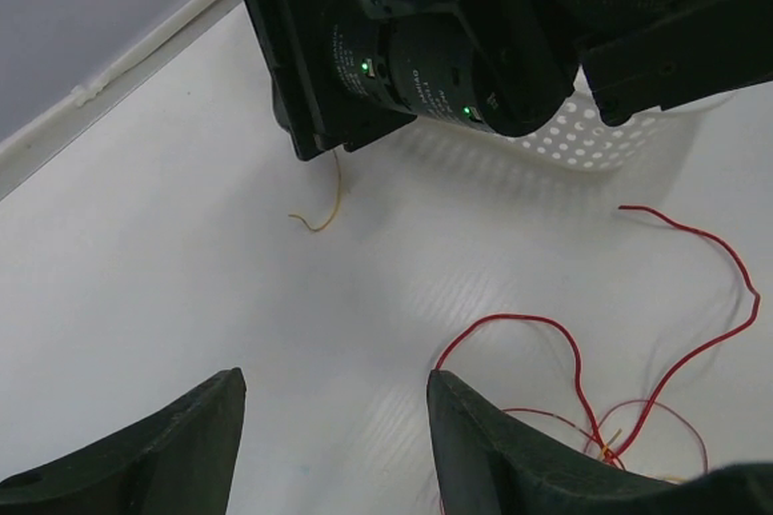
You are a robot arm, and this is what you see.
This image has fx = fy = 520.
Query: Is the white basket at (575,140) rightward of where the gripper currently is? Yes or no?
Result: Yes.
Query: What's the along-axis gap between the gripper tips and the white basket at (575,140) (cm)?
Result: Still 21.9 cm.
